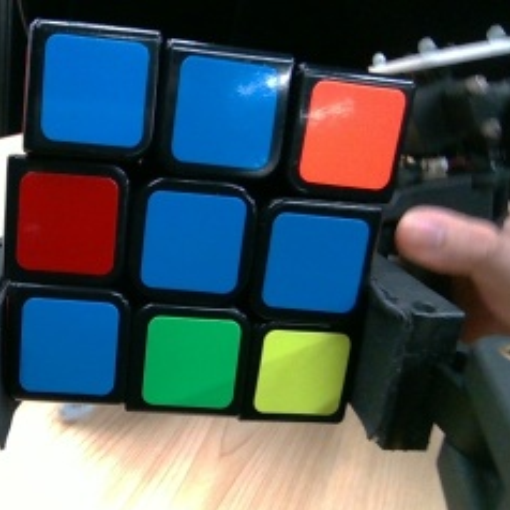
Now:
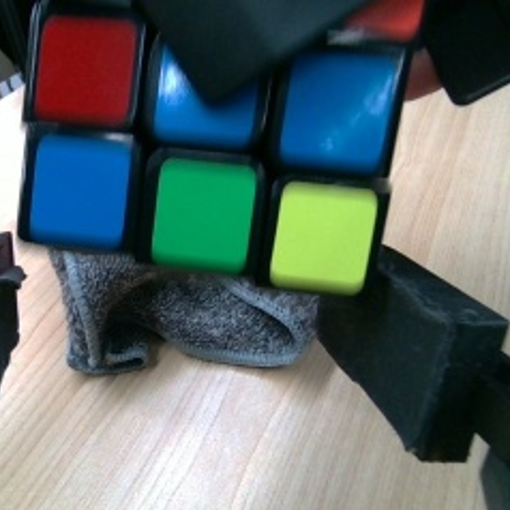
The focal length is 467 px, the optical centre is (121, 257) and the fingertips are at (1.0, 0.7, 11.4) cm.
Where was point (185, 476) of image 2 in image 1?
[167, 508]
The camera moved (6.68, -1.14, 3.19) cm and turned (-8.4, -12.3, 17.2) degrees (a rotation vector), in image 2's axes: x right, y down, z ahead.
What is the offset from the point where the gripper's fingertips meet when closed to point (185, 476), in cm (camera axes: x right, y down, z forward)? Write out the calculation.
Match in image 1: (167, 508)
Lens distortion: small
Without the rotation = (167, 508) rotated by (8.4, 12.3, -17.2) degrees = (328, 399)
Disparity in x = 328 − 185 = 143 px
Pixels from centre = 328 − 121 = 207 px
Depth = (focal length × move right − pixels from centre × move ahead) ÷ disparity = (467 × 6.68 − 207 × 3.19) ÷ 143 = (3119.56 − 660.33) ÷ 143 = 2459.23 ÷ 143 = 17.2 cm
Right of the camera = (x − centre x) × depth ÷ focal length = (185 − 121) × 17.2 ÷ 467 = 2.4 cm
Down from the camera = (y − centre y) × depth ÷ focal length = (476 − 257) × 17.2 ÷ 467 = 8.1 cm
From the fingertips = (right, down, depth) − fingertips = (2.4, 8.1, 17.2) − (1.0, 0.7, 11.4) = (1.4, 7.4, 5.8) cm
Between the fingers? no
